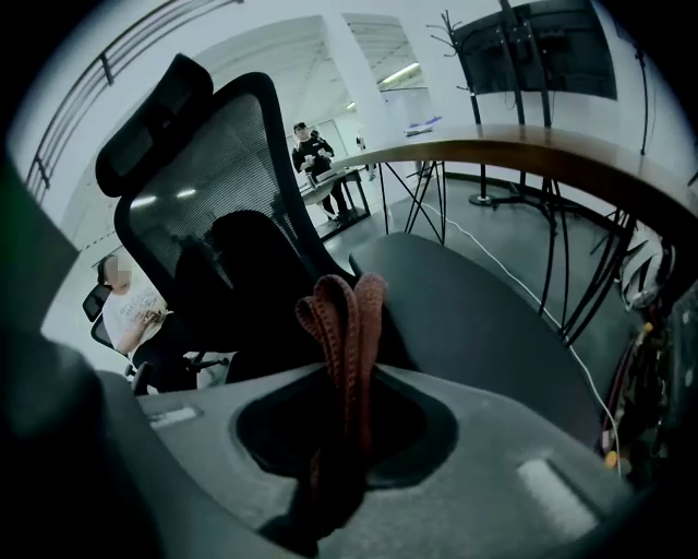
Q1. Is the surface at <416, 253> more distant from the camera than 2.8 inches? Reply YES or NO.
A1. YES

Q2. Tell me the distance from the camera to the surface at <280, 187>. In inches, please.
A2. Approx. 10.4 inches

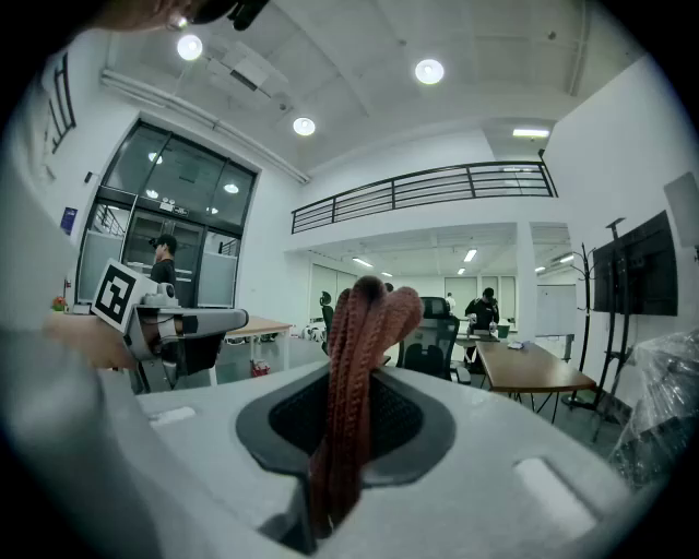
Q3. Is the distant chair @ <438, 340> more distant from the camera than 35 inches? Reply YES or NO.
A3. YES

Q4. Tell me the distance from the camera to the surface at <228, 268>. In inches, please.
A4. Approx. 132.2 inches

